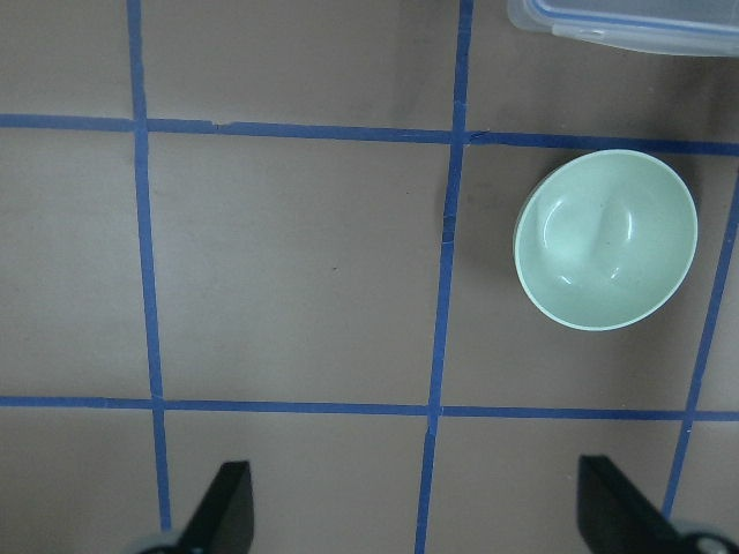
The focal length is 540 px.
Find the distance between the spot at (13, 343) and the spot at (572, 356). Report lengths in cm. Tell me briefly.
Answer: The distance is about 48 cm.
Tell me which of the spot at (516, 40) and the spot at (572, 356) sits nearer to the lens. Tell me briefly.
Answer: The spot at (516, 40) is nearer.
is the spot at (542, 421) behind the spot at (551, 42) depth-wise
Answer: Yes
